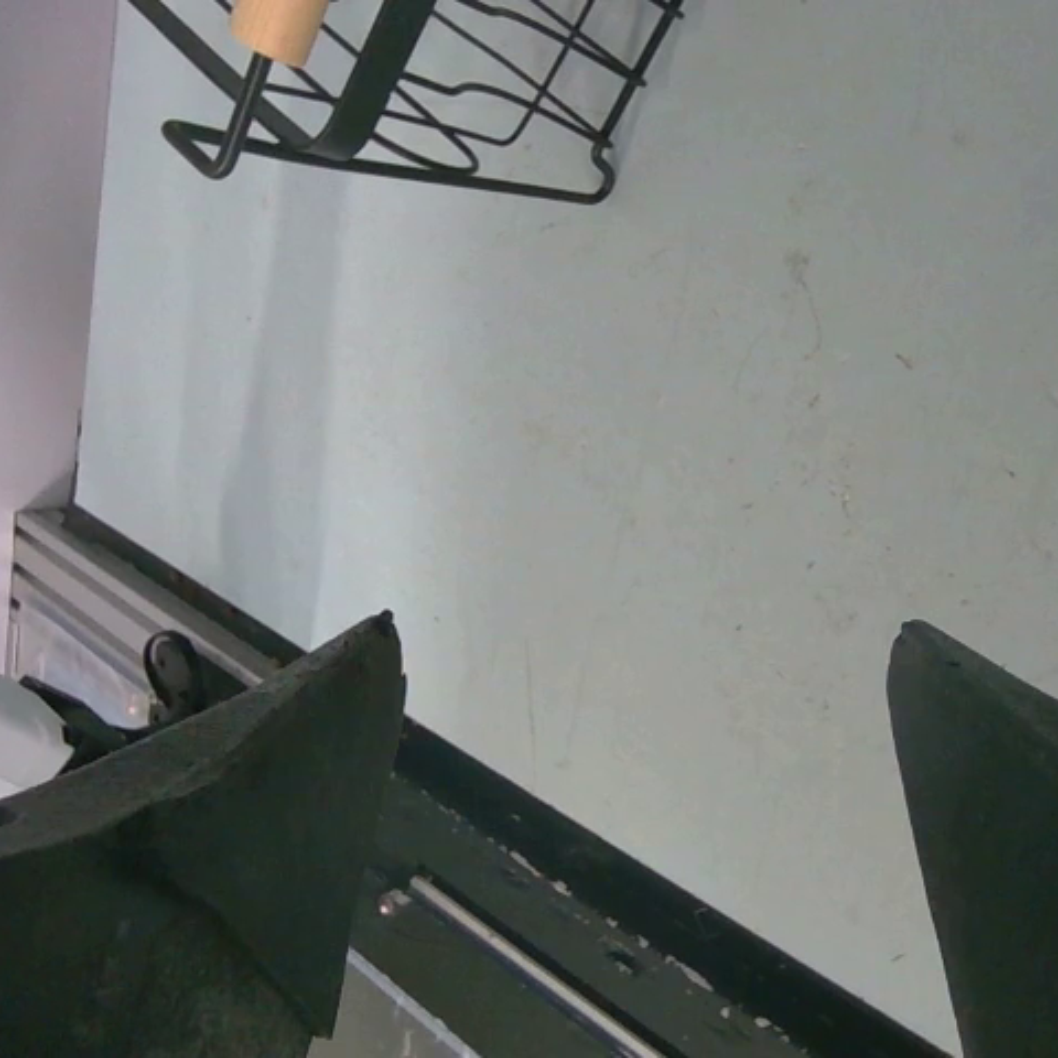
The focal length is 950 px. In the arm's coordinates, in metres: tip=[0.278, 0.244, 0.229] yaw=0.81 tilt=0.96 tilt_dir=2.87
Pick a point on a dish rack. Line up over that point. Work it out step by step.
Dish rack: pixel (461, 93)
Spot straight below the gripper: (1000, 532)
Error right in the picture ≈ -0.246 m
Error up in the picture ≈ 0.194 m
Picture right, in the arm's axes = (cos(yaw), sin(yaw)) = (cos(0.81), sin(0.81)) = (0.689, 0.724)
Picture up, in the arm's axes = (-sin(yaw), cos(yaw)) = (-0.724, 0.689)
Move = error right × picture right + error up × picture up = -0.246 × (0.689, 0.724) + 0.194 × (-0.724, 0.689) = (-0.310, -0.044) m
New position = tip + move = (0.278, 0.244) + (-0.310, -0.044) = (-0.032, 0.200) m
Length of the move = √((-0.310)² + (-0.044)²) = 0.313 m
Lined up before the move (within 0.02 m)? 0.313 ≥ 0.02, so no
